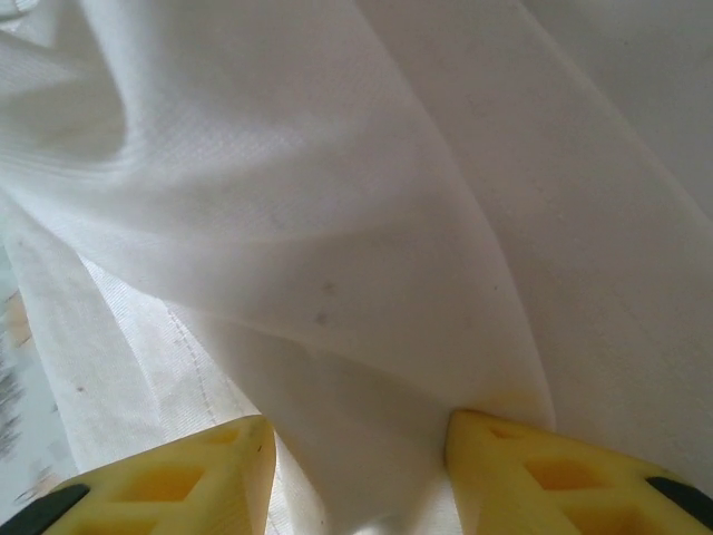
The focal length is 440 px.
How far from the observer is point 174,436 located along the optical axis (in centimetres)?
11.5

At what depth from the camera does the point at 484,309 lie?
3.93 inches

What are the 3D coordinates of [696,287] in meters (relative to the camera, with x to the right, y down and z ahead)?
(0.068, 0.004, 0.086)

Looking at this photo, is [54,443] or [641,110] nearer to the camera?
[641,110]

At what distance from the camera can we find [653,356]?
90mm

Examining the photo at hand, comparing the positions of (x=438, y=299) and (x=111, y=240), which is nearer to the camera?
(x=438, y=299)

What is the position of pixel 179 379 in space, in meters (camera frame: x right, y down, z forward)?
(-0.048, 0.030, 0.117)

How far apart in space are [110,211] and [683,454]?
151 mm

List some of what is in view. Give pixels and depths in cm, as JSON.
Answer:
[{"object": "long shirt", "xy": [334, 223], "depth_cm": 10.6}]

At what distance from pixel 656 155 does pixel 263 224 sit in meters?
0.088

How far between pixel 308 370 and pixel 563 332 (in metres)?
0.060

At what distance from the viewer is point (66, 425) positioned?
12.8cm

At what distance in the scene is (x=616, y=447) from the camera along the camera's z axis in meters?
0.090

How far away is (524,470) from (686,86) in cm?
7.8

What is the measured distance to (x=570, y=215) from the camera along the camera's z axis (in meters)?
0.095

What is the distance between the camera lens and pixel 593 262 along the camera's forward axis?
0.094 meters

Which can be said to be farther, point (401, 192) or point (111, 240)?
point (111, 240)

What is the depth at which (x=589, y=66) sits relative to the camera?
0.088m
